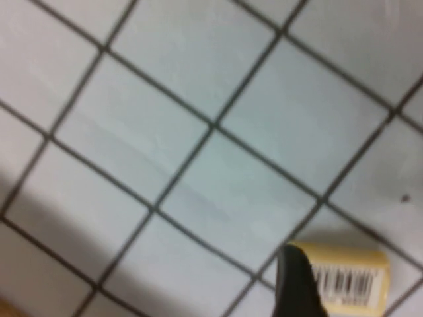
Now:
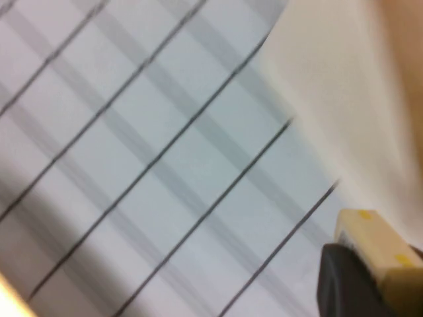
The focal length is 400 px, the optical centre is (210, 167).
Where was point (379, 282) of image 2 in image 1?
on the gripper
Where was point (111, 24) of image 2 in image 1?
out of view
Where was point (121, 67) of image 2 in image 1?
out of view
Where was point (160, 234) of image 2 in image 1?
[167, 130]
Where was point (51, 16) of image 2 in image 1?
out of view
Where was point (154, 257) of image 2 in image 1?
[163, 165]
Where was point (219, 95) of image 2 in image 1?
out of view
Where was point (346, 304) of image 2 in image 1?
on the gripper
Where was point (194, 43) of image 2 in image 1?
out of view
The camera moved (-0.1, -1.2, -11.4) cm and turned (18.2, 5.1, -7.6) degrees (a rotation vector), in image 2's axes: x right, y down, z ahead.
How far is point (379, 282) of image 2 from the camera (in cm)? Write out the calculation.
In image 1: it moves with the camera, so can't triangulate
Depth by eye: about 9.2 cm
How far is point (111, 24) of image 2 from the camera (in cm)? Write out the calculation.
In image 1: out of view, so can't triangulate
Depth by eye: about 33.0 cm
